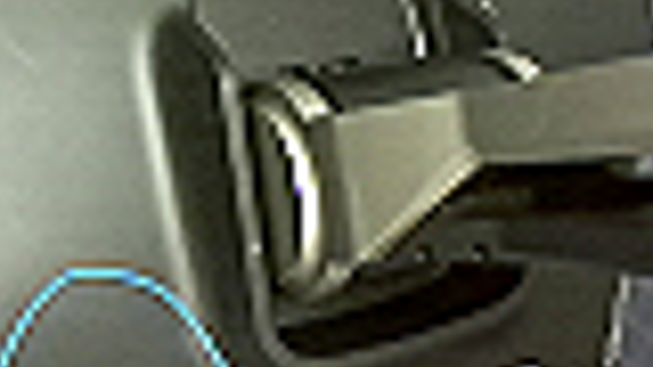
The camera is separated from pixel [322, 322] by 46.7cm.
The camera is separated from pixel [257, 273] by 39.7cm.
The camera is separated from pixel [61, 273] by 37.6cm.
The camera is separated from pixel [371, 191] by 33.9cm.
The camera is separated from pixel [191, 44] by 40.5cm.
The camera is separated from pixel [444, 175] by 30.8cm.
From pixel [257, 273] to pixel [322, 322] it is 8.7cm.
Pixel [53, 313] lies at roughly 37.0cm from the camera.
